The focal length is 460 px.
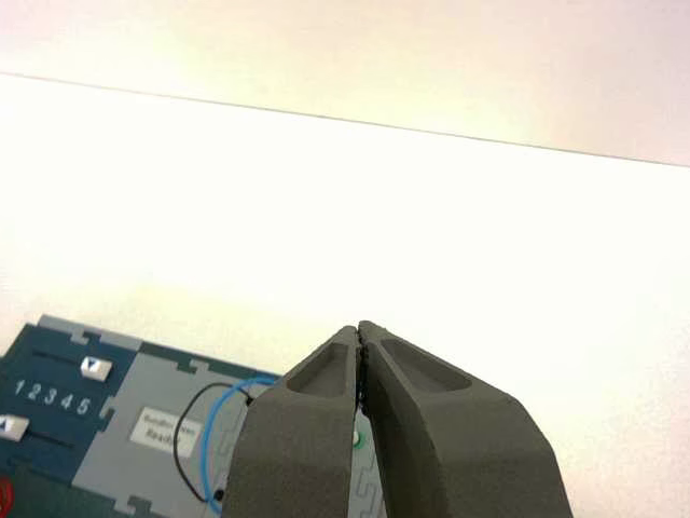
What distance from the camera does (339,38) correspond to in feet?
1.661

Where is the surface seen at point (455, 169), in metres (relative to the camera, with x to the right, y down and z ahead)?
(0.130, -0.105, 0.545)

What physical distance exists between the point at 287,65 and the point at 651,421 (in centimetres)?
51.9

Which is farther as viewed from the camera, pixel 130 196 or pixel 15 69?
pixel 15 69

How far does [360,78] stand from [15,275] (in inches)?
18.09

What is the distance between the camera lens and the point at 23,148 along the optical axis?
24.46 inches

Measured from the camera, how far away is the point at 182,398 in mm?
336

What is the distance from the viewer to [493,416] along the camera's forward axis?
7.9cm

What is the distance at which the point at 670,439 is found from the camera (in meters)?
0.377

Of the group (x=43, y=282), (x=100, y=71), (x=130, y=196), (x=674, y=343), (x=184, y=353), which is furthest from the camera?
(x=100, y=71)

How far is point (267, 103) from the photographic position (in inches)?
24.09

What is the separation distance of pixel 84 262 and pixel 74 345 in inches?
7.04

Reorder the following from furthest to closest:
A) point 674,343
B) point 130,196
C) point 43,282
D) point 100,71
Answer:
point 100,71 → point 130,196 → point 43,282 → point 674,343

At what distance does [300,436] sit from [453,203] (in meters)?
0.473

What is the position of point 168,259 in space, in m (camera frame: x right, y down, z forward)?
(-0.197, 0.001, 0.504)

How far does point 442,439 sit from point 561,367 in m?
0.390

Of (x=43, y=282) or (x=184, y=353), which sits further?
(x=43, y=282)

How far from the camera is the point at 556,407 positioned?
1.297 ft

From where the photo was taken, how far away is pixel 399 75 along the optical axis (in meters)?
0.523

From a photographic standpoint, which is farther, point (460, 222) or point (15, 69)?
point (15, 69)

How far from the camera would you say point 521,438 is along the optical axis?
0.241 ft

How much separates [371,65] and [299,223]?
0.198 metres

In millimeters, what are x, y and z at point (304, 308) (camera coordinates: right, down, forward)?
(-41, 50, 462)
